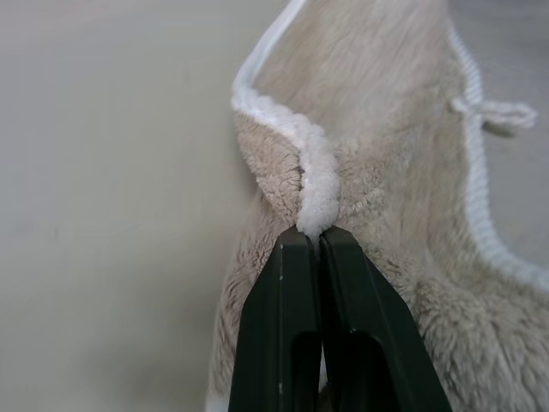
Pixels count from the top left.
I want to know how far the surface at (526, 345) is from the camera. roughly 2.6 inches
Please give distance of the surface at (263, 106) from the surface at (405, 207). roughly 2.2 inches
What depth does the camera see the surface at (489, 354) at? roughly 2.7 inches
Which is at a greater distance from the camera, the surface at (488, 378) or the surface at (263, 106)? the surface at (263, 106)
Tell me the distance from the viewpoint to the surface at (269, 143). roughly 4.0 inches
Estimate how far from the lens the surface at (405, 207) is. roughly 4.4 inches
